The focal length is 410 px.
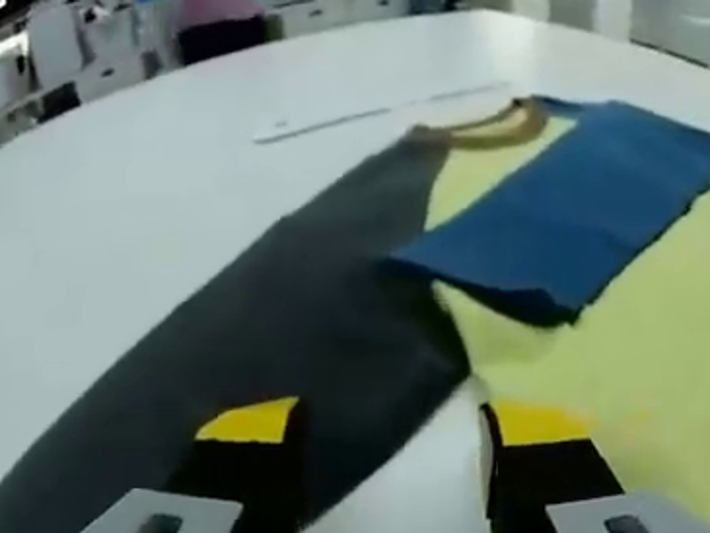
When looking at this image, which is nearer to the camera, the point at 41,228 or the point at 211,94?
the point at 41,228

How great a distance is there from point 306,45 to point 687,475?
0.839m

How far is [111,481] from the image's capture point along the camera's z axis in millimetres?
129

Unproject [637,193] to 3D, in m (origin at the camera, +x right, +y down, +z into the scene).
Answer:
(0.177, -0.043, 0.214)

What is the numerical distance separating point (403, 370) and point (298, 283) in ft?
0.249

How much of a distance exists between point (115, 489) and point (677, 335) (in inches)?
9.52

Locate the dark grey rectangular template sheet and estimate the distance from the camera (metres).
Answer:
[238, 356], 0.174 metres

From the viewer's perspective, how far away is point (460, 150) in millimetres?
286

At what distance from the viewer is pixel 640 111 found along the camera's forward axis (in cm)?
31.0

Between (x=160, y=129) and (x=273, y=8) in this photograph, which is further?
(x=273, y=8)

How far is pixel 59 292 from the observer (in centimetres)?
22.8

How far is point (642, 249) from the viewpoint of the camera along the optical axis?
0.179 meters

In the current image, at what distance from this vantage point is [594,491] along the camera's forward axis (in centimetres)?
6.3

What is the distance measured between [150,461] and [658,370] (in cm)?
20.4

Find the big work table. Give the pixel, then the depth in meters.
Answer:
(43, 240), 0.286 meters

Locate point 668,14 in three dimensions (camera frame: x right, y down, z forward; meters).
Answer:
(3.416, -2.720, 2.911)

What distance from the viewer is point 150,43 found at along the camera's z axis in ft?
5.858

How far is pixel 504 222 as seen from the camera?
0.211 meters

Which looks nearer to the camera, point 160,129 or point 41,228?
point 41,228
